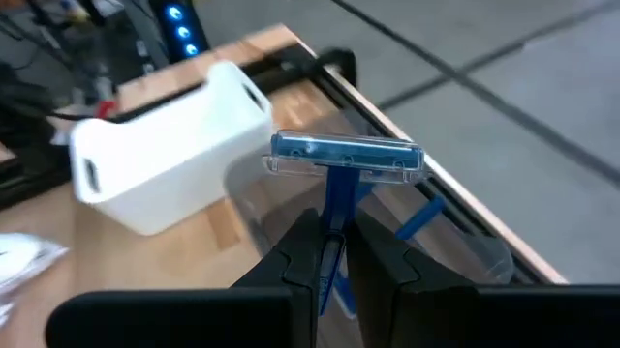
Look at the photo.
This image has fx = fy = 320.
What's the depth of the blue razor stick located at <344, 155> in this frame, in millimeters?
82 millimeters
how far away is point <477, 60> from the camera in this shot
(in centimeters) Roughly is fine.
178 centimeters
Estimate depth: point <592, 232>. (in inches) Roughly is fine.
43 inches
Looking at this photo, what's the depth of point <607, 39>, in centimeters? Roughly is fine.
174 centimeters
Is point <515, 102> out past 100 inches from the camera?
Nope
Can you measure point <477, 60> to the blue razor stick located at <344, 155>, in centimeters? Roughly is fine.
205 centimeters
